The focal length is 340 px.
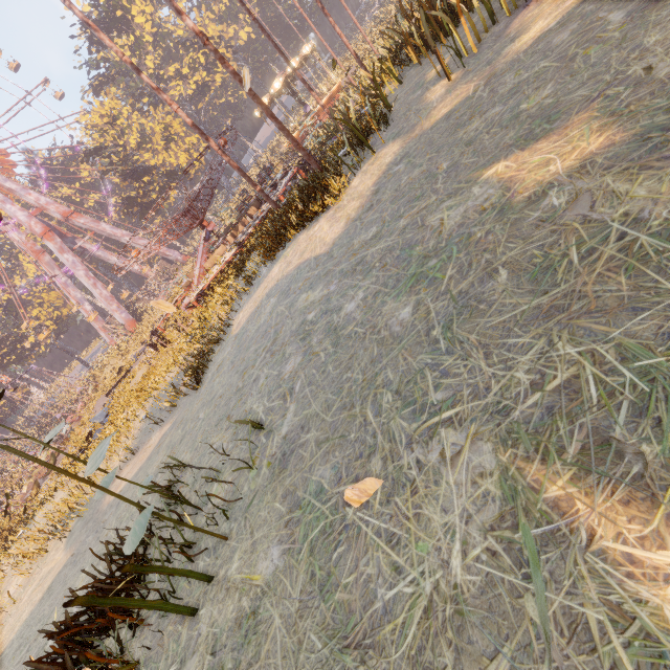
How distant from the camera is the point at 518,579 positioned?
121cm

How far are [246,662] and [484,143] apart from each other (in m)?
4.73

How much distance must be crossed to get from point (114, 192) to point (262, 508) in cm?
8803

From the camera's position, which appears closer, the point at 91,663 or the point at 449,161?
the point at 91,663

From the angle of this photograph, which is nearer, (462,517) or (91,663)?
(462,517)

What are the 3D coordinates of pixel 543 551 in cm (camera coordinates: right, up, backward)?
(75, -78, -120)

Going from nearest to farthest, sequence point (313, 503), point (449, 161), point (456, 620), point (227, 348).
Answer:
point (456, 620)
point (313, 503)
point (449, 161)
point (227, 348)

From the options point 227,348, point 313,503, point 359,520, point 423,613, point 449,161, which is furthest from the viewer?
point 227,348

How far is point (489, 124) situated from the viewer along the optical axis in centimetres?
386

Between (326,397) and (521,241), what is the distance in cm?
183

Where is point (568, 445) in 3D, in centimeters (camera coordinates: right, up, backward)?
(94, -44, -134)

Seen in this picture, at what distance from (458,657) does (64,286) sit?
2395 inches

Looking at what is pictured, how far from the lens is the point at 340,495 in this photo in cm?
203

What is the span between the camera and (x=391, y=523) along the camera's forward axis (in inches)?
66.3

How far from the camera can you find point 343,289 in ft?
12.9

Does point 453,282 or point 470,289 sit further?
point 453,282

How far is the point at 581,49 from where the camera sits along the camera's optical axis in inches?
132

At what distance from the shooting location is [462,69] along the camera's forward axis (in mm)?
6211

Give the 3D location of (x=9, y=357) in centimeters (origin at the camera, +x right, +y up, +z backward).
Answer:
(-4624, -320, -4766)

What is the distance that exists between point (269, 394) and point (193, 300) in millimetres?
11442

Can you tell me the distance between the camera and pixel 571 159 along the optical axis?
2.38 meters

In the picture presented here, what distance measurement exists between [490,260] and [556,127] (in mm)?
1483

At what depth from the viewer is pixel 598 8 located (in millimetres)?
3693
